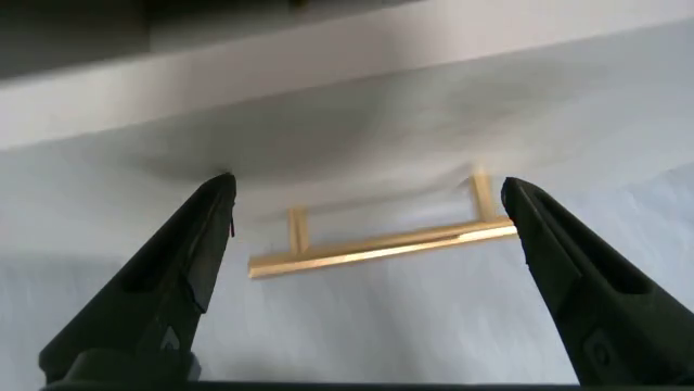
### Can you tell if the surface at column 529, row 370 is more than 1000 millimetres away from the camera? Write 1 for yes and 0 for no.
0

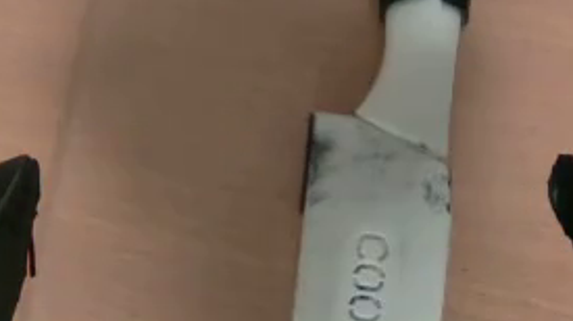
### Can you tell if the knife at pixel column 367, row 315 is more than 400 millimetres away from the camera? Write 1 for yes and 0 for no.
0

